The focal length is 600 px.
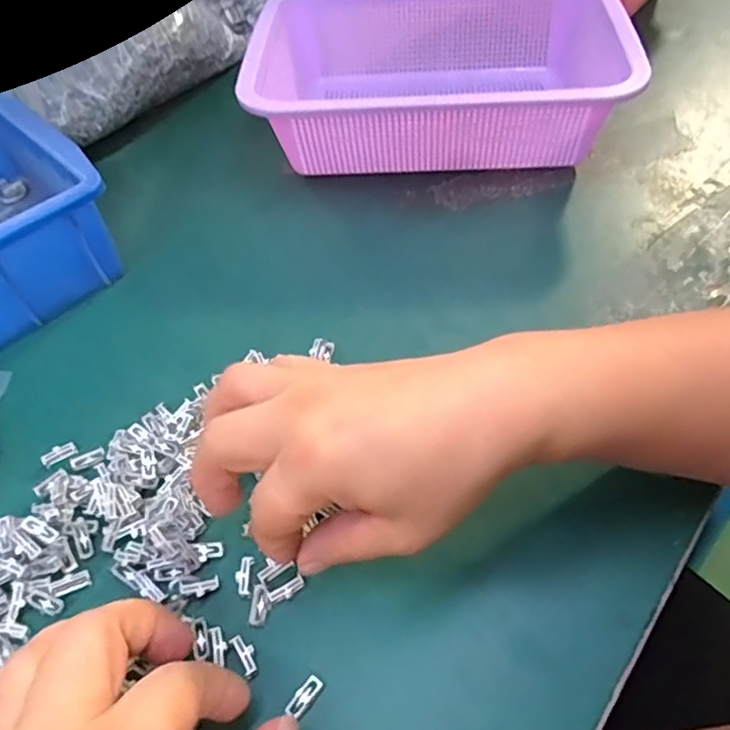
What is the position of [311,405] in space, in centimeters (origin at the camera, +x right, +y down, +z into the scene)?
(-1.9, 1.5, 21.5)

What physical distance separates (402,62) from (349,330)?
0.972 feet

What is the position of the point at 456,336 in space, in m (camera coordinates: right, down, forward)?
(0.053, -0.017, 0.346)

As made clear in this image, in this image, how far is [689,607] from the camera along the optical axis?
47.3 cm

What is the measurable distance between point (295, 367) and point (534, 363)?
9.4 centimetres

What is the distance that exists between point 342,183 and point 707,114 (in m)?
0.289

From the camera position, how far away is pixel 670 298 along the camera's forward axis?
351 millimetres

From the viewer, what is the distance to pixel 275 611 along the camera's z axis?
0.262 metres

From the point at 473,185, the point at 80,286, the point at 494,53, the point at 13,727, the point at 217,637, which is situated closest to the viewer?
the point at 13,727

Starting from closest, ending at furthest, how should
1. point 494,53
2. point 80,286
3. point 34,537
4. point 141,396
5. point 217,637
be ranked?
point 217,637, point 34,537, point 141,396, point 80,286, point 494,53

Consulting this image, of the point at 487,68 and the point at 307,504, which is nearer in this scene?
the point at 307,504

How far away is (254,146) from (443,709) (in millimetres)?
398

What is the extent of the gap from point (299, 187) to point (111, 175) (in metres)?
0.154

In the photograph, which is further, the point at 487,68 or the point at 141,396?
the point at 487,68

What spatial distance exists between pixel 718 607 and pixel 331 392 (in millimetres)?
434

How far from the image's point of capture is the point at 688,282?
14.12 inches

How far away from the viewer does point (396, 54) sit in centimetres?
51.3

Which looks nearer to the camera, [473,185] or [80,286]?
[80,286]

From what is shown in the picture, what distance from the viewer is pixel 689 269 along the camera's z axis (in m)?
0.364

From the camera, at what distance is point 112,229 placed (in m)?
0.428

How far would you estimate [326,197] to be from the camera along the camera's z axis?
423 millimetres

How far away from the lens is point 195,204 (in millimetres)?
437

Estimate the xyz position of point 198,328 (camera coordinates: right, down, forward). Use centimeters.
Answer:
(-10.2, -2.2, 37.1)
